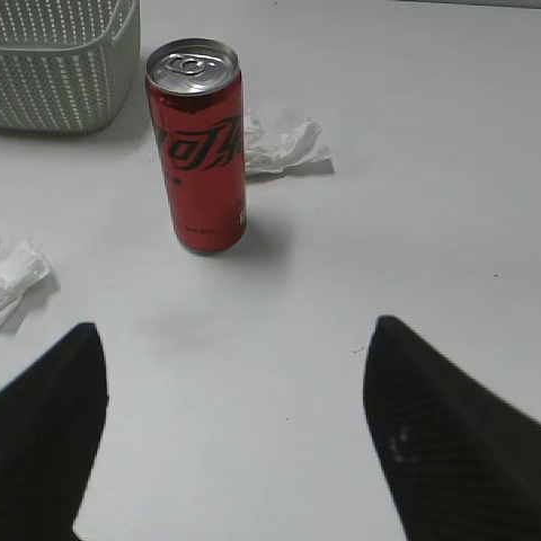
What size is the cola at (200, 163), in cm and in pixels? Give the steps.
Actual size ≈ 14.7 cm
Edge pixels: (190, 38), (208, 254)
Size in pixels = √((208 - 190)² + (254 - 38)²) = 217 px
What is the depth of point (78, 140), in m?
0.486
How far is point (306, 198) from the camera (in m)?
0.435
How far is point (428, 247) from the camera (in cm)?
40.3
